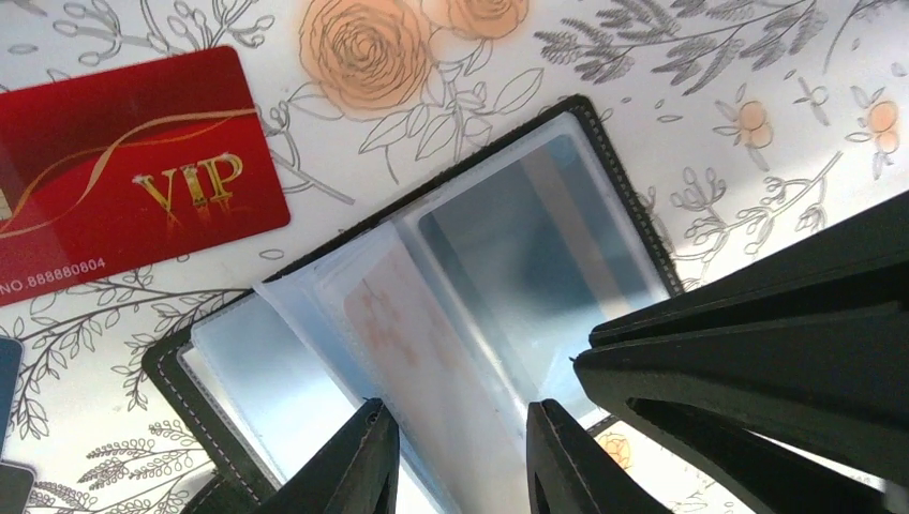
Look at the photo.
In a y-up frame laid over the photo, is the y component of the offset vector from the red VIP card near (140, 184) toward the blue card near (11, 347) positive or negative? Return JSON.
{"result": "negative"}
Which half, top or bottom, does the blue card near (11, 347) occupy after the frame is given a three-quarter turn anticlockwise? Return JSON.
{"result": "top"}
